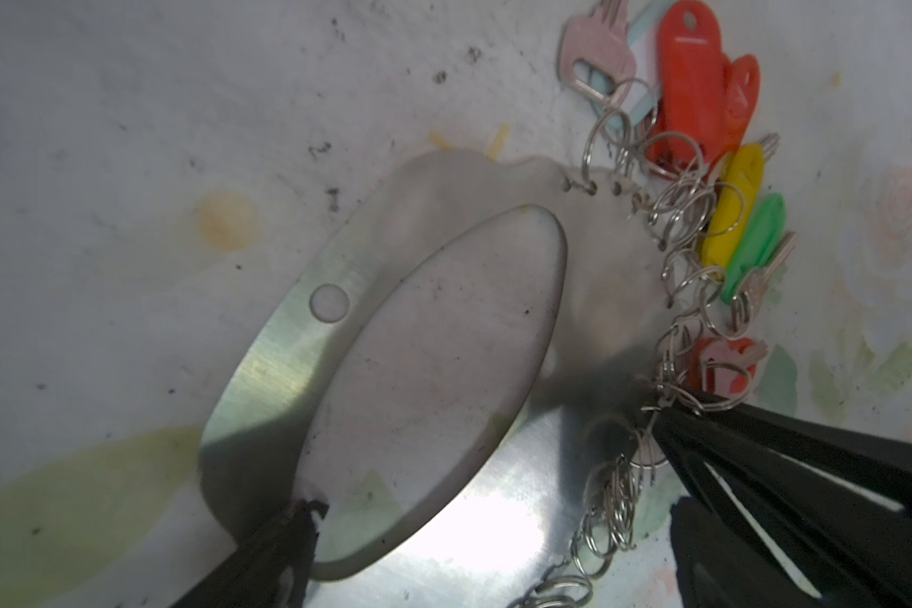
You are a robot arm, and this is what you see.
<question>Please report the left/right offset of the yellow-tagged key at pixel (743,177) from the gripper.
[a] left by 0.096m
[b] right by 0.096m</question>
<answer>[b] right by 0.096m</answer>
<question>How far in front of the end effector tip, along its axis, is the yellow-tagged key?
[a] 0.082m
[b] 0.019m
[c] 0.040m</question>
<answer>[a] 0.082m</answer>
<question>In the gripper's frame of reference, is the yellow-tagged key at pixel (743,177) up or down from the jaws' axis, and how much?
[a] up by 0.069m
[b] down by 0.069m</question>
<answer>[a] up by 0.069m</answer>
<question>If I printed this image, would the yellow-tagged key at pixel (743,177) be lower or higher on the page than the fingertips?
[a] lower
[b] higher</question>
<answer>[b] higher</answer>
